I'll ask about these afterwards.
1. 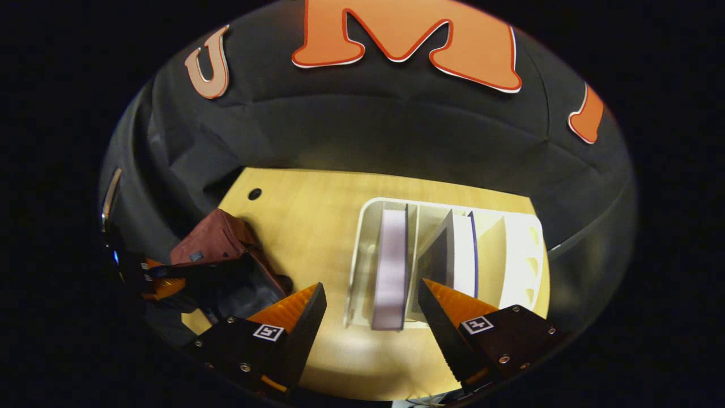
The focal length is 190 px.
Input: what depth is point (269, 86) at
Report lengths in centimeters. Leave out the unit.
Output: 24.2
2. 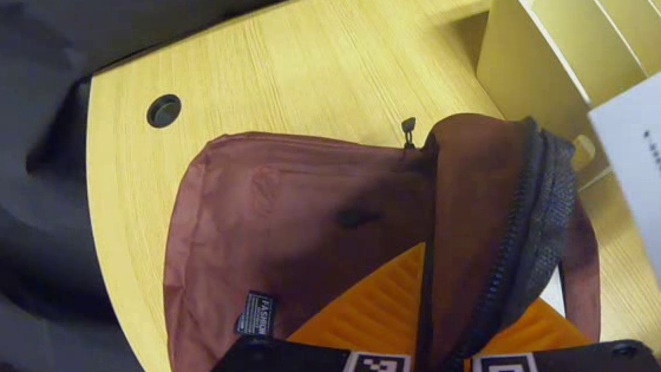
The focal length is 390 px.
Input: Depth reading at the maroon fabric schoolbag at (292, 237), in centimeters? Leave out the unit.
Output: 33.2
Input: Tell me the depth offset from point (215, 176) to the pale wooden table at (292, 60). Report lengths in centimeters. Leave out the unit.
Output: 14.3
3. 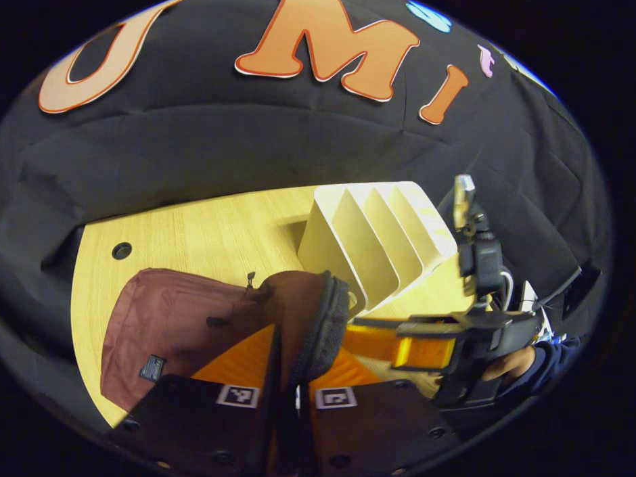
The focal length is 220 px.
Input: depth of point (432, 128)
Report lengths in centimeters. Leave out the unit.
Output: 55.9
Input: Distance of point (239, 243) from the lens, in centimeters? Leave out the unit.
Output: 48.0
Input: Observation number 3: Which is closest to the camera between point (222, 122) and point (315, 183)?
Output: point (222, 122)
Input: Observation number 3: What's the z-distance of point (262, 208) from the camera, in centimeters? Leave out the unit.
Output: 58.1
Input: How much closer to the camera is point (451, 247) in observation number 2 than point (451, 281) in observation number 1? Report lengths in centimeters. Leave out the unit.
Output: 3.5
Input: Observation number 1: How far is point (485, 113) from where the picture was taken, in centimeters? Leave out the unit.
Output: 22.2
